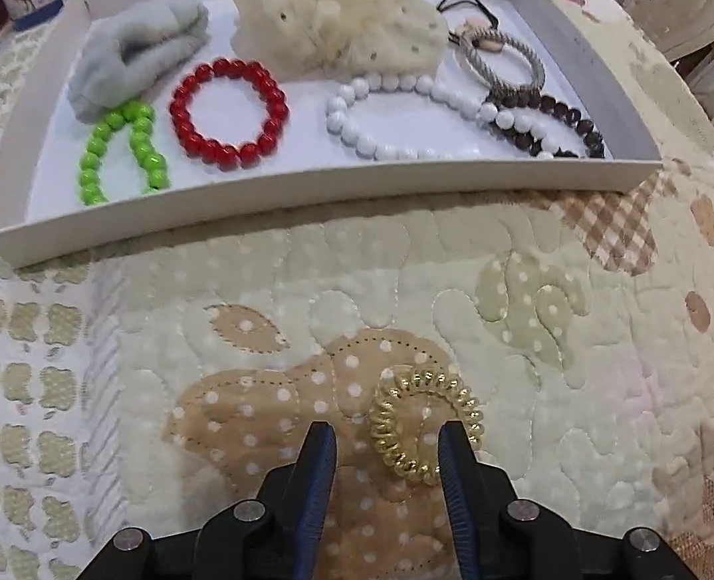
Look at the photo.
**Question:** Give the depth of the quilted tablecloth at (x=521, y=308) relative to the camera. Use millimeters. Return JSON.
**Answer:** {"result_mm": 165}

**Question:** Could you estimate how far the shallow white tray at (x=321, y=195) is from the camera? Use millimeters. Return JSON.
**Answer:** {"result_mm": 157}

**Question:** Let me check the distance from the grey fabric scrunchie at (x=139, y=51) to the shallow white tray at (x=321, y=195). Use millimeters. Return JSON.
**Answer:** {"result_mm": 128}

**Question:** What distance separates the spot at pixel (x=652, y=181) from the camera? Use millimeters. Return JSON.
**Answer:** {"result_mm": 214}

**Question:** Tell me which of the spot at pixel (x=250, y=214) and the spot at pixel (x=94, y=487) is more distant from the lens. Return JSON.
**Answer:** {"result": "spot at pixel (x=250, y=214)"}

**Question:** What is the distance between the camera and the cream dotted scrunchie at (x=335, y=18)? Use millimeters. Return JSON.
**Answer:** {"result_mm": 171}

